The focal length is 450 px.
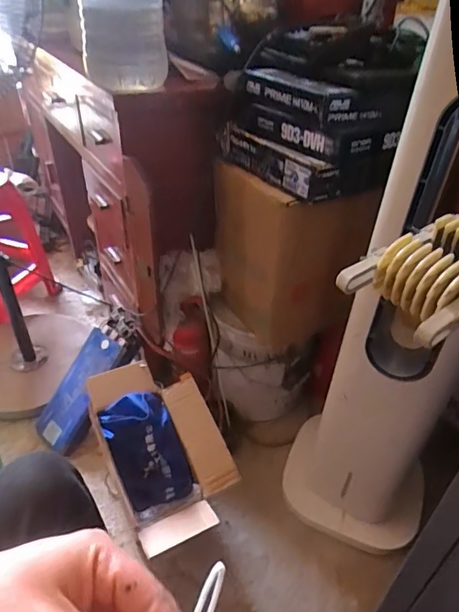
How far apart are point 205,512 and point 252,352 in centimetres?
37.3

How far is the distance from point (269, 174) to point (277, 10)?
0.46m

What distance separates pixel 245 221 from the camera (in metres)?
0.94

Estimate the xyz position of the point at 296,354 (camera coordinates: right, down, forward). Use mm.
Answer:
(172, 124, 1163)

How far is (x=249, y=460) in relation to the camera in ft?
3.85

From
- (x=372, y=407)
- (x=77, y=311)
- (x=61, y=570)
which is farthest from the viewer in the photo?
(x=77, y=311)

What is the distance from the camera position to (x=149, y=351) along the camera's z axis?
4.021 ft

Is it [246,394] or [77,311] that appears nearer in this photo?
[246,394]

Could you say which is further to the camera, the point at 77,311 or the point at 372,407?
the point at 77,311

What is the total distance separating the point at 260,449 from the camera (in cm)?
120.3

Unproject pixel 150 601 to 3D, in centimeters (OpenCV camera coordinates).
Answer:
(-3.8, 14.3, 22.0)

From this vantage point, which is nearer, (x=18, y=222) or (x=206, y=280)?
(x=206, y=280)

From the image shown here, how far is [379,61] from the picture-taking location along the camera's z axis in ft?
2.47

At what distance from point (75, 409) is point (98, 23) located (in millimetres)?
884

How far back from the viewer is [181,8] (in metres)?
1.03

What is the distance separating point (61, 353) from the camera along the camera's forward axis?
142.9 centimetres

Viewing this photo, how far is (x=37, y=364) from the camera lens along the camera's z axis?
139.2cm

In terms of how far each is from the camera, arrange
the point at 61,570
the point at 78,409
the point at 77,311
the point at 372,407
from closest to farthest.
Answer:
the point at 61,570 < the point at 372,407 < the point at 78,409 < the point at 77,311

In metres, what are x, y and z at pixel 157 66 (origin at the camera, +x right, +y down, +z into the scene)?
(-0.129, -0.434, 0.820)

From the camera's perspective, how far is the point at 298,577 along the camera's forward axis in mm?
970

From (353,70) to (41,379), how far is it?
1134mm

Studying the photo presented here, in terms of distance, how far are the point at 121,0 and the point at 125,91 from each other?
0.14 meters

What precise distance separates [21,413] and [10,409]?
0.179 feet
